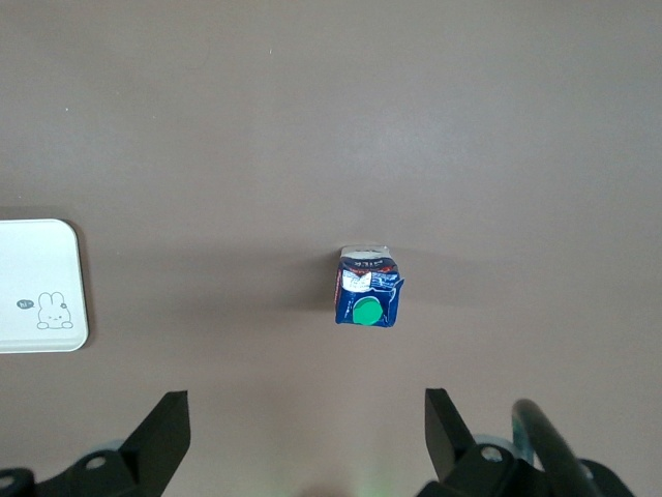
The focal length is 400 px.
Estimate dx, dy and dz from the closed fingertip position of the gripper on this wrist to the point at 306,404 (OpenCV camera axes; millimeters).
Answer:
(-35, 204, 519)

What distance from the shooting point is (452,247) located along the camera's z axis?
63.7 cm

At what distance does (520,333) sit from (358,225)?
0.325m

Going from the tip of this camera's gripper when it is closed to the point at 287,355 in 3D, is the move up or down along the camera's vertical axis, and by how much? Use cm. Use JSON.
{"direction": "down", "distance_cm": 11.7}

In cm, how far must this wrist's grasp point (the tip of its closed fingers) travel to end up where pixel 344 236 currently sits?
48.0

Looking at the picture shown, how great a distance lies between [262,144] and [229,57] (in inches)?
5.32

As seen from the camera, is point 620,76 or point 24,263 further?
point 24,263

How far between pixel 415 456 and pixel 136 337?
522 millimetres

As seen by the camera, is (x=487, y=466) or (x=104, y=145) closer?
(x=487, y=466)

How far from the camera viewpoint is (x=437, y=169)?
2.024 ft

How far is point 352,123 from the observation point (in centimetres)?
60.7

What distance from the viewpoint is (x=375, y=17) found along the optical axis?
1.909ft

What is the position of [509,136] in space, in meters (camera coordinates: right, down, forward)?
(0.268, -0.174, 0.607)

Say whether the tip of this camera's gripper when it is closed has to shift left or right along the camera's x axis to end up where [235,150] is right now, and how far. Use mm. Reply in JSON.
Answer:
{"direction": "left", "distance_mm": 140}

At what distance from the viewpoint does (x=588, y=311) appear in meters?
0.651

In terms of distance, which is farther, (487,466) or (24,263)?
(24,263)

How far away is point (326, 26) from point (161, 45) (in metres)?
0.247

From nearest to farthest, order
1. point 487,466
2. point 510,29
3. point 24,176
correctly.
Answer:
point 487,466, point 510,29, point 24,176

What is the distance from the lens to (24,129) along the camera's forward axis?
0.614 meters

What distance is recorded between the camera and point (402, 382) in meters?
0.675

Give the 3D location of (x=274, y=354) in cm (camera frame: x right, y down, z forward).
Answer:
(-9.8, 17.5, 66.9)

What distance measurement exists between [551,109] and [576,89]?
0.148 feet

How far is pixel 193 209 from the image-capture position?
0.631 m

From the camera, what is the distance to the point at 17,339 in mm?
662

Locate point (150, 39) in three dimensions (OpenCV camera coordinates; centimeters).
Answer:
(-27.3, -31.3, 59.1)

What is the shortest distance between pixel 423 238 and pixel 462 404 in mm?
295

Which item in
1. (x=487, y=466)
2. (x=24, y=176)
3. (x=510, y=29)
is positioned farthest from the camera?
(x=24, y=176)
